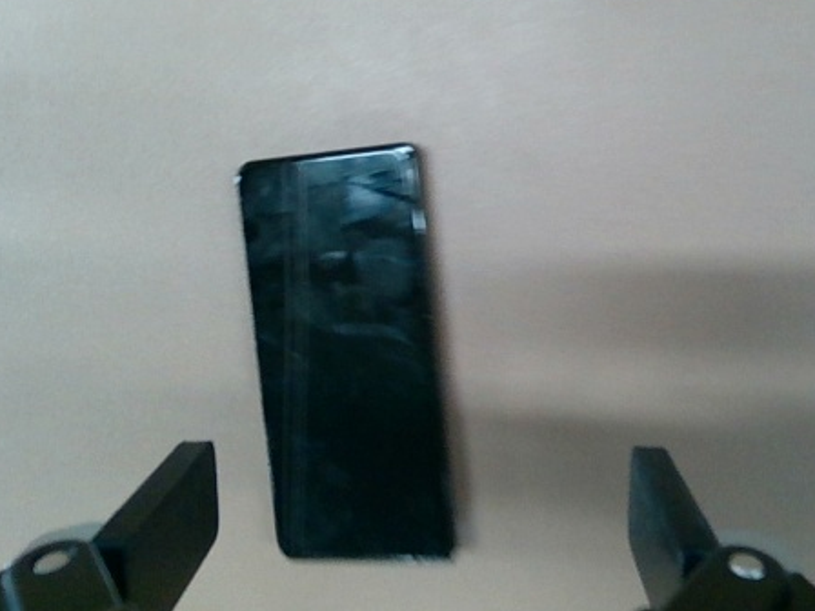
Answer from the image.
does the gripper need to shift right to line up with the glossy black phone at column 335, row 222
True or false?
=> false
In the image, to point at the glossy black phone, up or down for the end effector? Tell me briefly.
=> Up from the camera's view.
How far ahead of the fingertips, along the gripper's axis, is the glossy black phone? Tell me briefly.
=> Approx. 4.5 inches.
